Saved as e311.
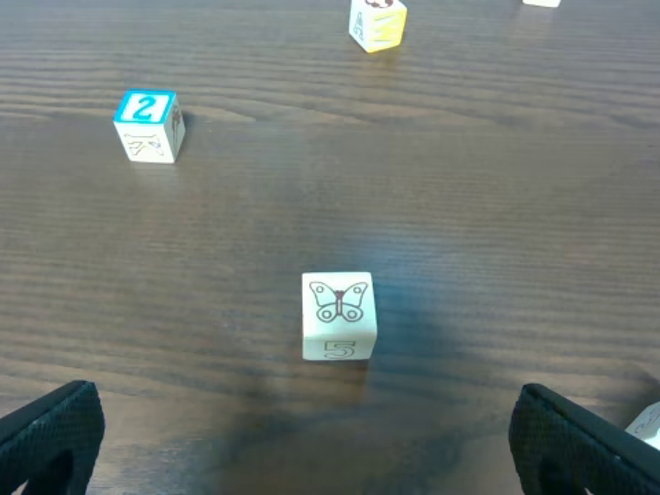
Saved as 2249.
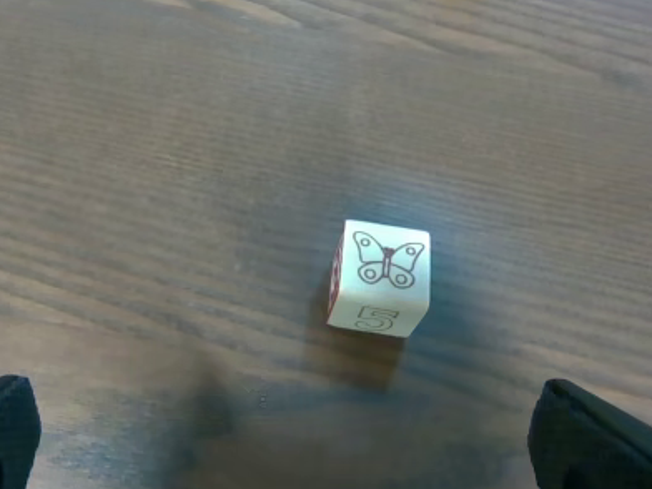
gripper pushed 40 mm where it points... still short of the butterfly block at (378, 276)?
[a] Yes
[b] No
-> [a] Yes
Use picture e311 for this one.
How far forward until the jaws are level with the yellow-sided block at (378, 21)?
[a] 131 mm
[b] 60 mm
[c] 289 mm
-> [c] 289 mm
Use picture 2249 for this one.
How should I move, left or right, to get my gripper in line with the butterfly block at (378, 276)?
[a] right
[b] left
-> [a] right
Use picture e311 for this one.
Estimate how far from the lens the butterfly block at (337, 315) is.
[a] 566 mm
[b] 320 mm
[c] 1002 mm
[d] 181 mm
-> [d] 181 mm
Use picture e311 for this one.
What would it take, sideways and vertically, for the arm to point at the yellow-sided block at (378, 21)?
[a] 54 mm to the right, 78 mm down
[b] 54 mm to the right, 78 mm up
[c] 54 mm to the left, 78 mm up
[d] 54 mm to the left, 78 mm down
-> [b] 54 mm to the right, 78 mm up
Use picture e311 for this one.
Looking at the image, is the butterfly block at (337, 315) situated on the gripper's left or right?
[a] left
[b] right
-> [b] right
